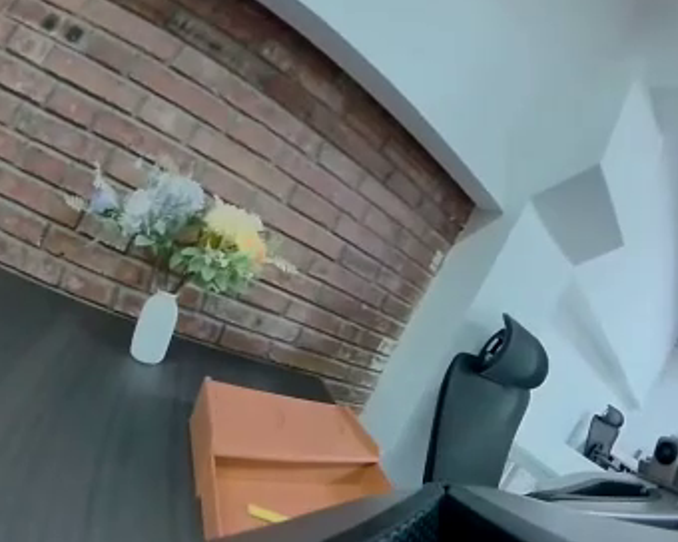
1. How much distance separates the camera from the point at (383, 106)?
Around 72.6 cm.
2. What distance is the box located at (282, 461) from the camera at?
The box located at (282, 461) sits about 31.4 cm away.
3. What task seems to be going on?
Putting something in a box
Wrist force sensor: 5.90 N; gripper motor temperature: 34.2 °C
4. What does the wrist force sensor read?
The wrist force sensor reads 5.90 N.
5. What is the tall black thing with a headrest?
Chair
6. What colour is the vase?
White
